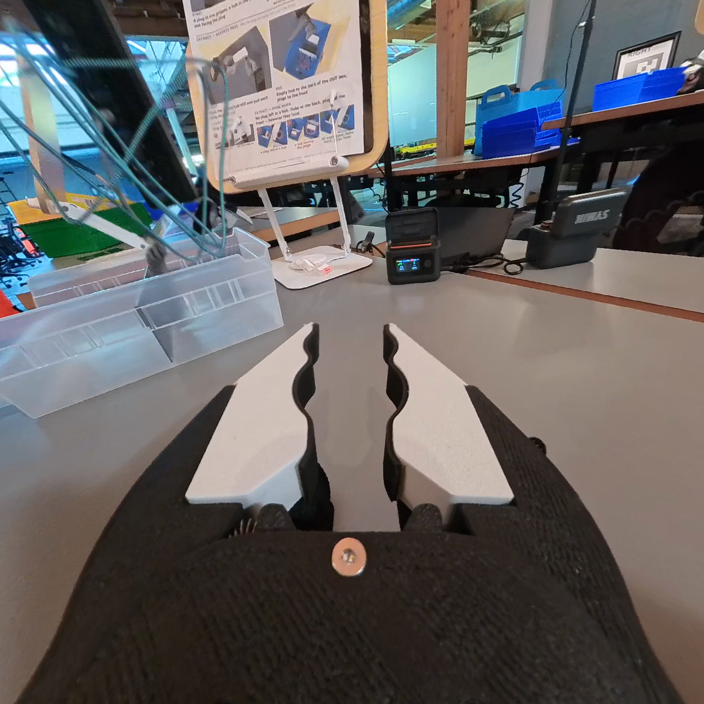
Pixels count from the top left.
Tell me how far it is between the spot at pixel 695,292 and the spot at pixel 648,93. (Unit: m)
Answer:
Around 1.747 meters.
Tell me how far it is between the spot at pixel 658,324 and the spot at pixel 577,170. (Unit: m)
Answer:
Around 2.702 meters.
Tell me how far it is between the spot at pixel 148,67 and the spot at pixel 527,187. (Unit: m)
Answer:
Around 4.412 meters.
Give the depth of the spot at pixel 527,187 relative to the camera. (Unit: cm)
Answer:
Around 291.0 centimeters.
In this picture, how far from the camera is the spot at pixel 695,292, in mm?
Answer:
Around 299 millimeters.
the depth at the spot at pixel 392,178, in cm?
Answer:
Around 203.9 centimeters.
